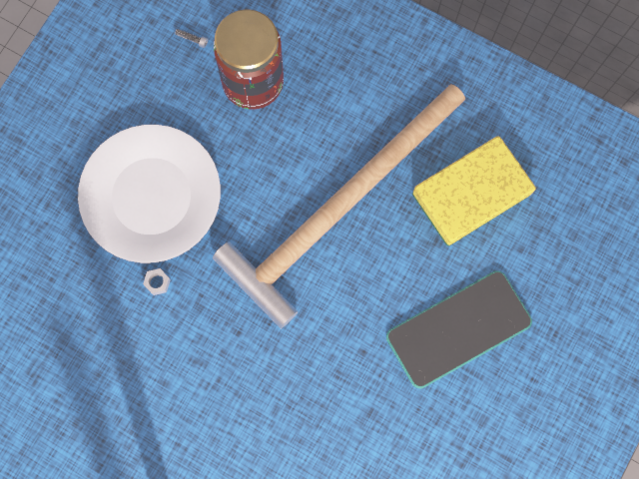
Relative to the camera, the phone at (458, 329) sits at a depth of 1067 mm.
The hammer at (329, 214) sits 1075 mm from the camera.
Measured from the camera, the sponge at (473, 191) is 1078 mm away.
The jar at (249, 59) is at a depth of 1006 mm.
